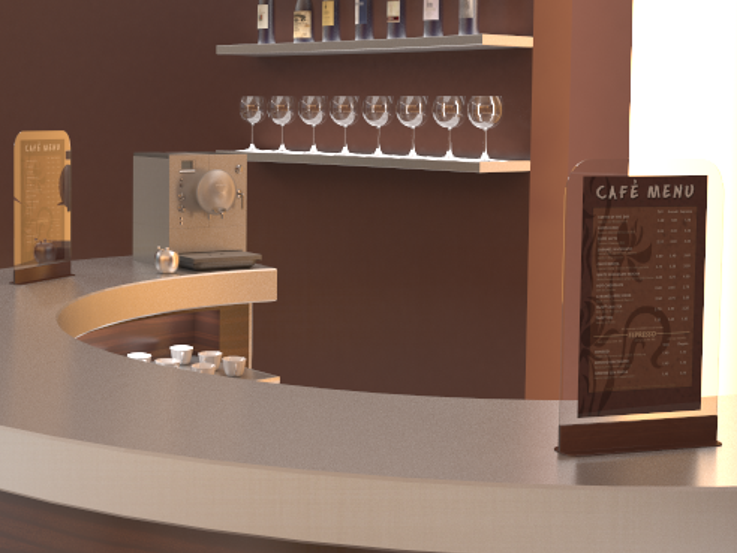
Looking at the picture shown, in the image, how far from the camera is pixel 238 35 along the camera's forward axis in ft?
18.0

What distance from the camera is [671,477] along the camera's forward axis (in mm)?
1821

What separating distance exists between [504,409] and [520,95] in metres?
2.59

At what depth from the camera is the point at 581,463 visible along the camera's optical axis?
1873mm

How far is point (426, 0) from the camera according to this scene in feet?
15.4

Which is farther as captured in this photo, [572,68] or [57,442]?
[572,68]

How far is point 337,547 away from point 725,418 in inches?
27.5

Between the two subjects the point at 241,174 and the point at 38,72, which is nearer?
the point at 241,174

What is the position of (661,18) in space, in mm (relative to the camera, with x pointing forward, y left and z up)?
(5139, -1109, 983)

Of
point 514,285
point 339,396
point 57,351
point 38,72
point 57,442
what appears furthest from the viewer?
point 38,72

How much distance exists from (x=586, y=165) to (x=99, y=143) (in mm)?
4321

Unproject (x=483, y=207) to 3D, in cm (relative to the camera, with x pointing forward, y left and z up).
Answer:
(479, -40, 25)

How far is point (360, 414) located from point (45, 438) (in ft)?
1.64

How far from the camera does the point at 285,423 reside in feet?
6.72

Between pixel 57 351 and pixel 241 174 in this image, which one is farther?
pixel 241 174

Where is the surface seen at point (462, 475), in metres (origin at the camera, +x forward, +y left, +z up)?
(1.79, -0.12, -0.26)

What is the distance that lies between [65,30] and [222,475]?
4.50 meters

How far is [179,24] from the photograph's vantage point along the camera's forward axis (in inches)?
222

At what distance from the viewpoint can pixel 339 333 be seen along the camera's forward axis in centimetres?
532

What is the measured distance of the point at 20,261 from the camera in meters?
3.54

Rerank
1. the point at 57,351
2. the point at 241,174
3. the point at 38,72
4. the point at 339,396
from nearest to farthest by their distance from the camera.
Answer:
the point at 339,396 < the point at 57,351 < the point at 241,174 < the point at 38,72

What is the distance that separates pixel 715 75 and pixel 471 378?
4.63ft

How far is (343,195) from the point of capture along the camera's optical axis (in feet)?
17.2
